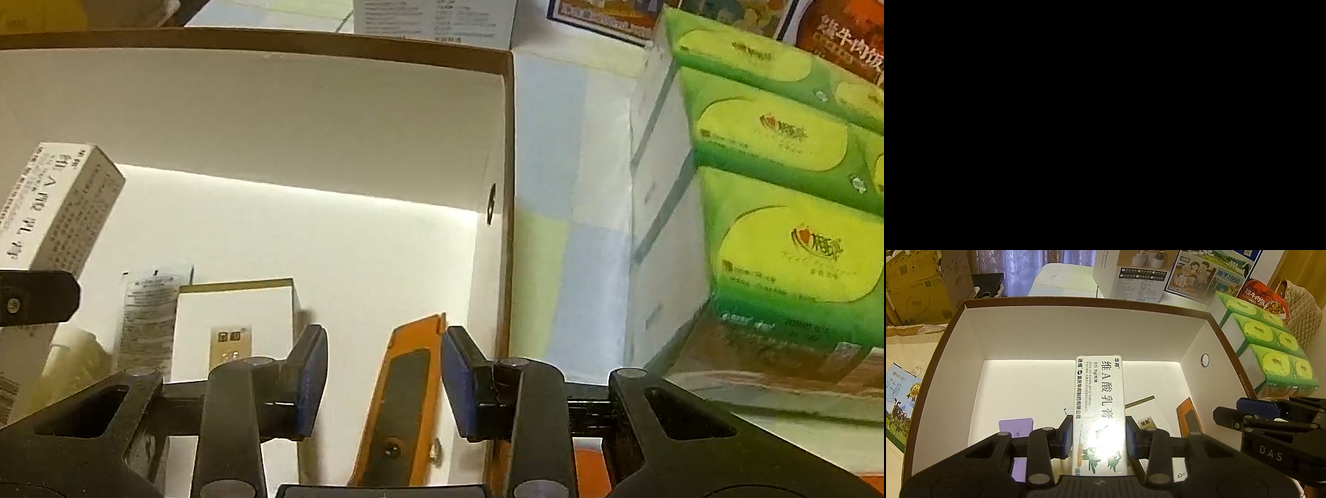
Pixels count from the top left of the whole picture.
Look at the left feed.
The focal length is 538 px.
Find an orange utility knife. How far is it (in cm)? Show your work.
Position in the image: (403, 403)
Edge pixels: (374, 393), (439, 411)
Span in the image = sqrt((439 - 374)^2 + (411 - 393)^2) = 67 px
Physical span: about 3.1 cm
Distance = focal length * physical span / span in the image = 538 * 3.1 / 67 = 24.9 cm
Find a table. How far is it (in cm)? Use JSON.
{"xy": [572, 216], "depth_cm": 32.8}
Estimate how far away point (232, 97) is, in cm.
28.7
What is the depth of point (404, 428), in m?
0.229
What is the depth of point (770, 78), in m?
0.272
